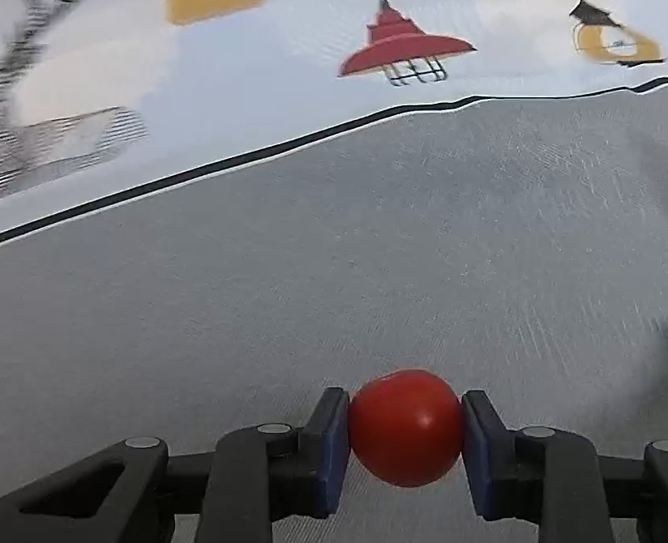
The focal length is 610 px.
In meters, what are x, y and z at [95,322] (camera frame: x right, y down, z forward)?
(-0.103, 0.022, 0.245)

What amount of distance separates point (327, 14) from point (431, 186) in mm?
138

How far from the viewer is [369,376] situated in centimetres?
22.6

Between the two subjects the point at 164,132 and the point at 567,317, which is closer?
the point at 567,317

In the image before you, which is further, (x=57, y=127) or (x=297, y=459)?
(x=57, y=127)

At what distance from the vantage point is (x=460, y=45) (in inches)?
12.80

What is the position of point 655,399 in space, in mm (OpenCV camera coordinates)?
(125, 52, 210)

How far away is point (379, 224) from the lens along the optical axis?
26.1 centimetres

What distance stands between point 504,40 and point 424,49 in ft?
0.16

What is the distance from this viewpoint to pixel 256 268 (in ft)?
0.83

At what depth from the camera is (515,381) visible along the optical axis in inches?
8.69

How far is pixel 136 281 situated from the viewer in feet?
0.83

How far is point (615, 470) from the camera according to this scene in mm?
91

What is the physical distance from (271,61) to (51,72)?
0.451 feet

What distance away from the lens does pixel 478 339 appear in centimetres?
23.1

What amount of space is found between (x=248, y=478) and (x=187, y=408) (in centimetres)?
14.5

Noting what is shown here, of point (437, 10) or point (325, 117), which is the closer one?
point (325, 117)

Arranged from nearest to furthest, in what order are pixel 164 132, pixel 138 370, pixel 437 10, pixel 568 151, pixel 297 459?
pixel 297 459 < pixel 138 370 < pixel 568 151 < pixel 164 132 < pixel 437 10

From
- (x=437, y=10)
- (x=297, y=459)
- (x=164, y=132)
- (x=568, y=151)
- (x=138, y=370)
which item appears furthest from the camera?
(x=437, y=10)

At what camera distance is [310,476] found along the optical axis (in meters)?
0.10

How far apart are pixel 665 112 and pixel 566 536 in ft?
0.97

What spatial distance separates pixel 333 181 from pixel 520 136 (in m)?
0.10

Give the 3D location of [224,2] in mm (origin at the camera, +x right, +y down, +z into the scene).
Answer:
(-69, -159, 331)
